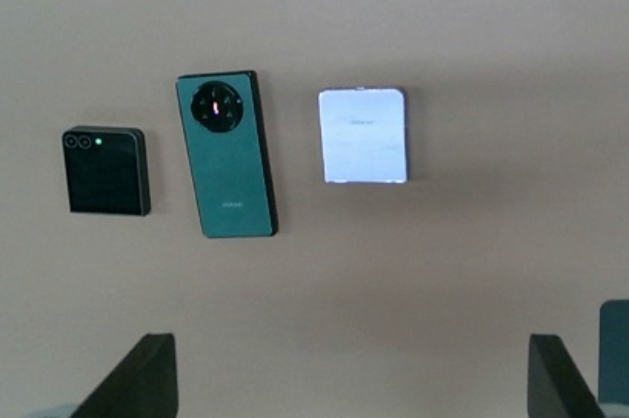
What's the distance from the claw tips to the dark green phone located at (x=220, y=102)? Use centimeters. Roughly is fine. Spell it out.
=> forty centimetres
